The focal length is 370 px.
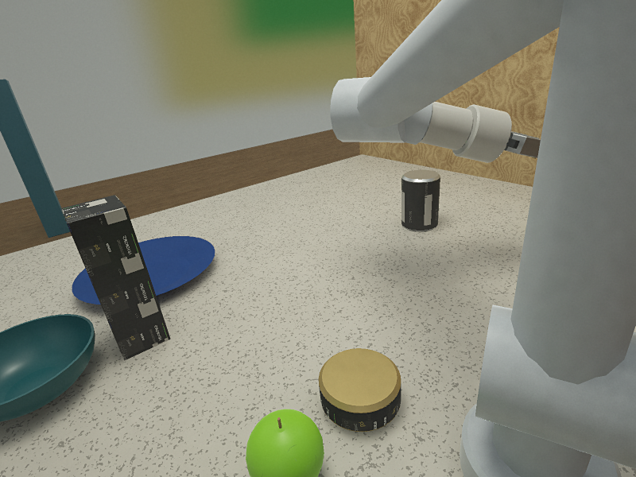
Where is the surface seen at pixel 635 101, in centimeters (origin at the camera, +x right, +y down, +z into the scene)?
(13.9, -6.0, 16.2)

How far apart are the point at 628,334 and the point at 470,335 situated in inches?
10.37

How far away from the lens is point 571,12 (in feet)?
0.569

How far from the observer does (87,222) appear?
410mm

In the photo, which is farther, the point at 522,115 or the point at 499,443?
the point at 522,115

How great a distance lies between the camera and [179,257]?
73.2 cm

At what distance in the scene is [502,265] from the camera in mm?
607

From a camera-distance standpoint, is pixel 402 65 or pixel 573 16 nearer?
pixel 573 16

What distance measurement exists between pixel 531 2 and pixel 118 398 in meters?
0.521

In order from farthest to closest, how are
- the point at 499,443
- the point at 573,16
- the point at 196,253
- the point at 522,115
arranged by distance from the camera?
the point at 522,115 → the point at 196,253 → the point at 499,443 → the point at 573,16

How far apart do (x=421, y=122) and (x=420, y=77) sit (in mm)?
167

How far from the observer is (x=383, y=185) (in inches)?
40.68

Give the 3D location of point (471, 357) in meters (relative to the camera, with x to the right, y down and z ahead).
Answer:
(0.181, 0.140, 0.435)

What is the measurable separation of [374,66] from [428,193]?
0.682 m

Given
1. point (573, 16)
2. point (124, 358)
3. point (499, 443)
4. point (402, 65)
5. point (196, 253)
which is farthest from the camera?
point (196, 253)

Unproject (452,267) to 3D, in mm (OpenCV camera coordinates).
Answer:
(225, 48, 616)

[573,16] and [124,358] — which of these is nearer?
[573,16]

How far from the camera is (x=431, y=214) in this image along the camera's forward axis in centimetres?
72.9

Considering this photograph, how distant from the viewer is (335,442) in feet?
1.162

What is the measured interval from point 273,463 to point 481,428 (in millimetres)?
177

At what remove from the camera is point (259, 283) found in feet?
2.055

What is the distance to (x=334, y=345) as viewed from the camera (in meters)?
0.474

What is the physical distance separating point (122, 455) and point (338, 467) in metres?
0.213
